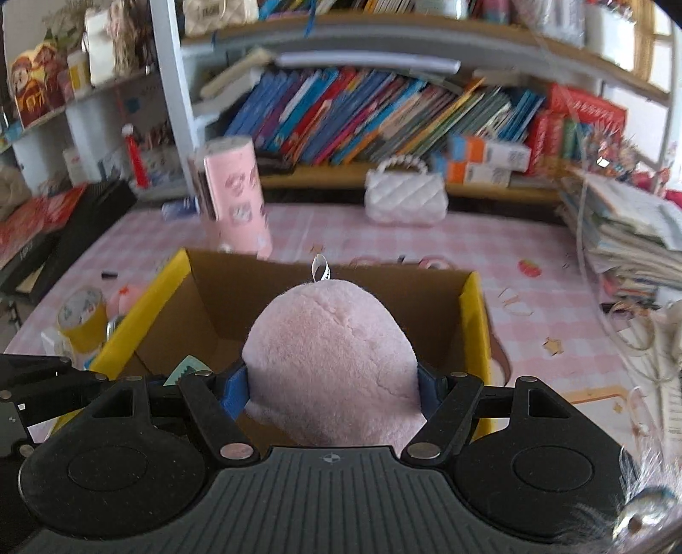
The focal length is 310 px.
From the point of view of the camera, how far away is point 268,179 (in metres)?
0.565

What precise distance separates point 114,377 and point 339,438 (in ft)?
0.539

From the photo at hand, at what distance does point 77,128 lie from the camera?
573 mm

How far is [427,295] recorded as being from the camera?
229mm

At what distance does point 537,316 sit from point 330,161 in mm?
454

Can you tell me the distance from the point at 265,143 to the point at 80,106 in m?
0.577

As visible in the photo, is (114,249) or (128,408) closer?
(128,408)

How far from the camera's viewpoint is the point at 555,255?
0.405m

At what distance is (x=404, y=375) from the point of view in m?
0.107

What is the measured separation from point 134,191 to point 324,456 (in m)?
0.807

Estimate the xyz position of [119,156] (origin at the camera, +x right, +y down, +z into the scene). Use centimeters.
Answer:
(-60.0, -36.6, 72.0)

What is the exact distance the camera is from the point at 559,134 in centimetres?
47.5

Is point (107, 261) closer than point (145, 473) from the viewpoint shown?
No

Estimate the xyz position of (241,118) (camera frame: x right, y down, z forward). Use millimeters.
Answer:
(-171, -324, 550)

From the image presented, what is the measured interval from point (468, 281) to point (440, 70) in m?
0.435

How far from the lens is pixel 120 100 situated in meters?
0.695

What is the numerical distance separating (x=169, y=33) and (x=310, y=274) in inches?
19.79

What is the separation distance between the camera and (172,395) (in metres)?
0.080

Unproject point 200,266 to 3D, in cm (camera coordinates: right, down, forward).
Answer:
(-11.1, -1.5, 26.2)

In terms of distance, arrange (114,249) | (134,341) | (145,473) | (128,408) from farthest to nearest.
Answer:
(114,249), (134,341), (128,408), (145,473)

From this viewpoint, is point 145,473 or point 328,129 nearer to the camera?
point 145,473

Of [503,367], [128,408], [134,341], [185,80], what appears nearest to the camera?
[128,408]

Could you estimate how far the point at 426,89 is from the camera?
18.23 inches
